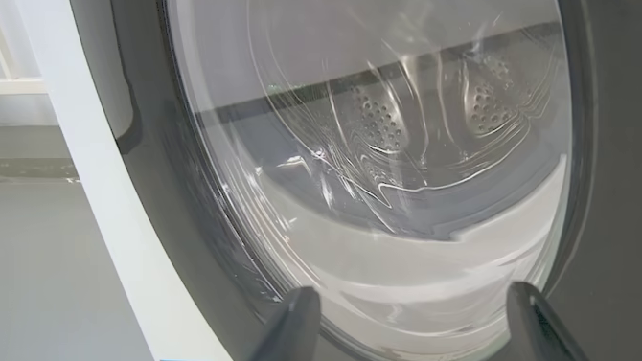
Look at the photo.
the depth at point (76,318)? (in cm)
88.6
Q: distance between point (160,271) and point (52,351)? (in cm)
43.4
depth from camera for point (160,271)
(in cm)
51.4
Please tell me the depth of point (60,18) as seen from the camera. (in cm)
41.3
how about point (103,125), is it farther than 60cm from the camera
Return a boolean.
False
